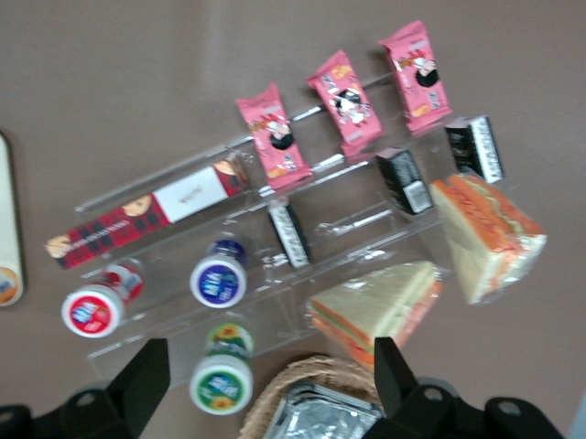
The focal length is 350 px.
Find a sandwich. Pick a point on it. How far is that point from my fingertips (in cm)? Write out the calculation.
Where the fingertips would meet: at (274, 341), depth ≈ 15.5 cm
Sandwich: at (497, 242), depth ≈ 29.7 cm
Ahead = object depth − fingertip depth = 29.7 − 15.5 = 14.2 cm
Right of the fingertips ≈ 17.9 cm
Down from the fingertips ≈ -3.4 cm
Total distance = √(ahead² + right² + down²) = √(14.2² + 17.9² + (-3.4)²) = 23.1 cm
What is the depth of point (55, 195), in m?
0.51
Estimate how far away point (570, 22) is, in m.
0.50
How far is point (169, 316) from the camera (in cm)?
53.1
